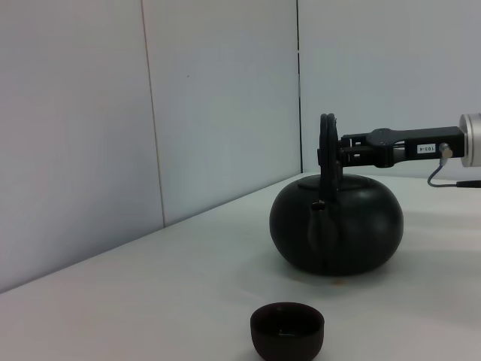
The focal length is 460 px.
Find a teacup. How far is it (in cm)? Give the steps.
Pixel: (287, 329)
Edge pixels: (251, 331), (323, 331)
Size in pixels = 323 − 251 = 72 px
Real size ≈ 4.9 cm
Distance from the camera = focal length × real size ÷ size in pixels = 460 × 4.9 ÷ 72 = 31.3 cm
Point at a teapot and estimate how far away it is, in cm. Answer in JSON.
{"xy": [336, 226], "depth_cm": 41.5}
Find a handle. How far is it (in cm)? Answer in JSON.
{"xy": [326, 143], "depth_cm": 43.0}
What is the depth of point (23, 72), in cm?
48.7
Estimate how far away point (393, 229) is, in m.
0.438
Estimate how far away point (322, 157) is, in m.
0.434
